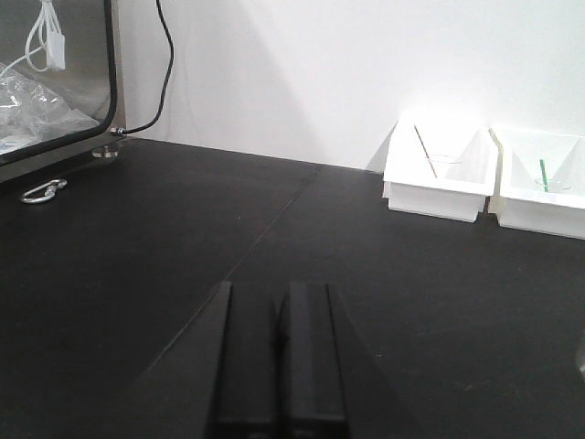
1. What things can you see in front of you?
Two white bins, a metal clip, a black cable, clear plastic, a white cord
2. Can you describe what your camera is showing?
A black tabletop with two white bins against a pale wall on the right, and a metal clip near a metal-framed object with clear plastic on the left.
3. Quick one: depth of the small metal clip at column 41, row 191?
About 681 mm.
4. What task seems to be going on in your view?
Unclear; possibly sorting items into bins
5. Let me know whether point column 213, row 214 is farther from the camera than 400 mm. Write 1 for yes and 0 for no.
1
